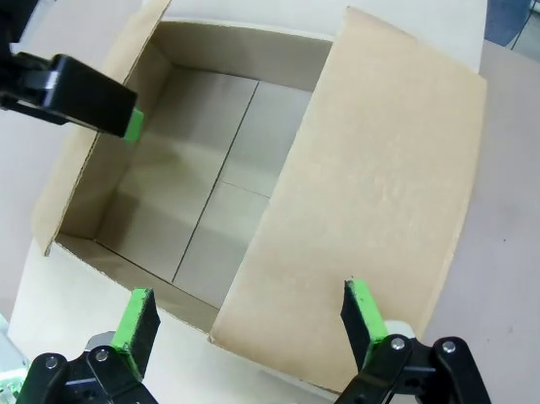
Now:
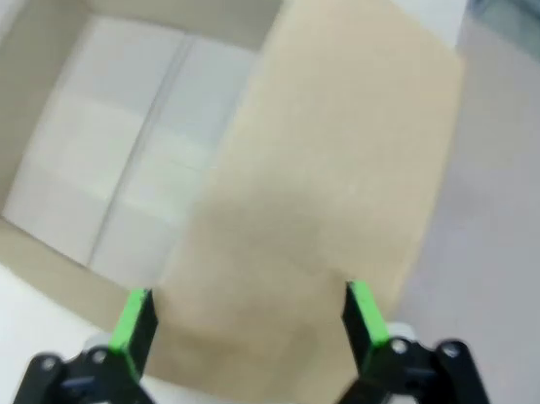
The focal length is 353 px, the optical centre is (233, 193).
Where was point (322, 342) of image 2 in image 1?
hidden
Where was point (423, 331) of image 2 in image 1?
[477, 341]
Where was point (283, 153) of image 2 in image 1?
[332, 163]
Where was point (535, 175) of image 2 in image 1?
out of view
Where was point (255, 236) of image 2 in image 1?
[311, 229]
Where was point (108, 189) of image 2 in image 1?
[193, 216]
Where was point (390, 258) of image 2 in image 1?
[428, 251]
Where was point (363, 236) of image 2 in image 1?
[402, 230]
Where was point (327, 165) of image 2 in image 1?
[368, 172]
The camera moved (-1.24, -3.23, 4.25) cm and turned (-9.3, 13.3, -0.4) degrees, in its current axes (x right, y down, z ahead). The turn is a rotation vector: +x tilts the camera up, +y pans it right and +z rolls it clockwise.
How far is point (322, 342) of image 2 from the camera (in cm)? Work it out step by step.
Match in image 1: hidden, so can't triangulate
Depth by eye: about 17.0 cm
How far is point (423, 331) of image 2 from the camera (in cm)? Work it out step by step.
Match in image 1: (477, 341)
Lens distortion: too large to triangulate
Depth by eye: about 26.6 cm
